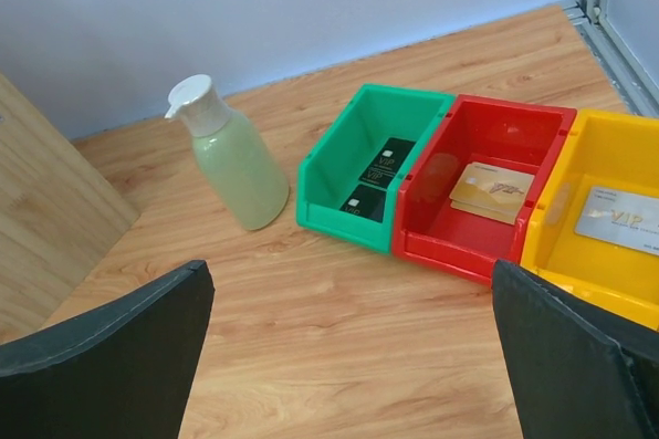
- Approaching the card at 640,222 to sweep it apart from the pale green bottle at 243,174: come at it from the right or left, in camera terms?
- left
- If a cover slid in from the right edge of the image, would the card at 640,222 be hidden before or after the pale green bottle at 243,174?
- before
